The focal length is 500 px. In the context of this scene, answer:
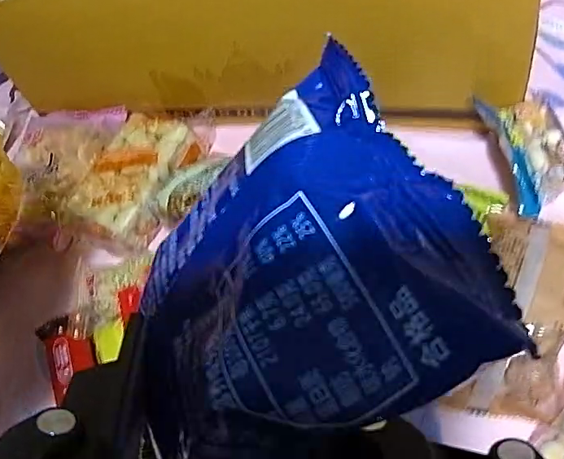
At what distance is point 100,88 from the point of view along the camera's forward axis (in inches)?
11.38

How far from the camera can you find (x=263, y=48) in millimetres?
240

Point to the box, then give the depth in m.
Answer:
(299, 41), 0.233 m

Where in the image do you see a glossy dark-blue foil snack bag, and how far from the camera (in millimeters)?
(324, 270), 63 millimeters

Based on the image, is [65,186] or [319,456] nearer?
[319,456]

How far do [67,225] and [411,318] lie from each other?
0.251m

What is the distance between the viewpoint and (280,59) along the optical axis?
246 millimetres

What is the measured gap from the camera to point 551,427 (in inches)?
6.83

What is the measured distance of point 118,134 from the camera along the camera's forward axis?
0.284 metres

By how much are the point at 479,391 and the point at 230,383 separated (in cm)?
15.7

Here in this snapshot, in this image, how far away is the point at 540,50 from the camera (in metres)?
0.285

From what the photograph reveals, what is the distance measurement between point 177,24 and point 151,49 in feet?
0.087

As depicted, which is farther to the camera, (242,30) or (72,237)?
(72,237)

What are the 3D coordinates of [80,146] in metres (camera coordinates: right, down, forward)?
(-0.123, -0.051, 0.288)

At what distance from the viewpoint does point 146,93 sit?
0.939 ft

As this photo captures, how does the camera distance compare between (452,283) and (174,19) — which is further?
(174,19)

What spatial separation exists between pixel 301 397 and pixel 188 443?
0.091ft

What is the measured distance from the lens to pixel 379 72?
9.55 inches

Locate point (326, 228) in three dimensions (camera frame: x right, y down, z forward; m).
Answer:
(0.006, 0.000, 0.063)
